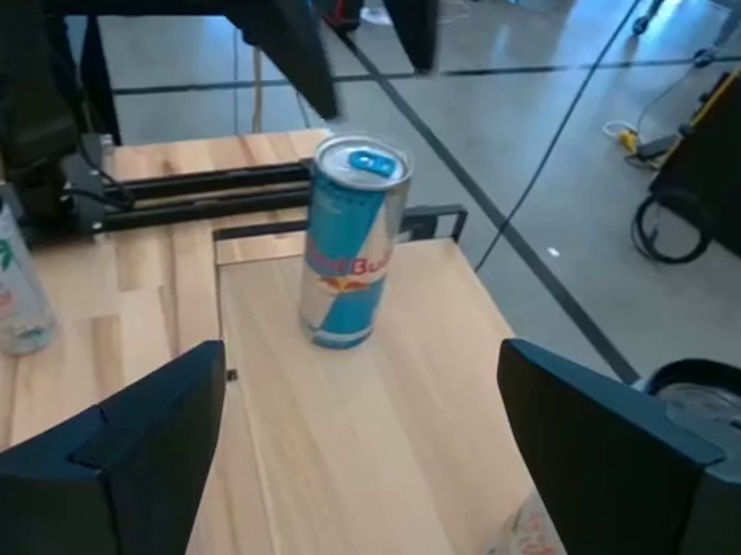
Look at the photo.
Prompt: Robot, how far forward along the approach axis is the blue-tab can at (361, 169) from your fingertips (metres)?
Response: 0.17 m

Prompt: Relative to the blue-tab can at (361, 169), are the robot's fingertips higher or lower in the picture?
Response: lower

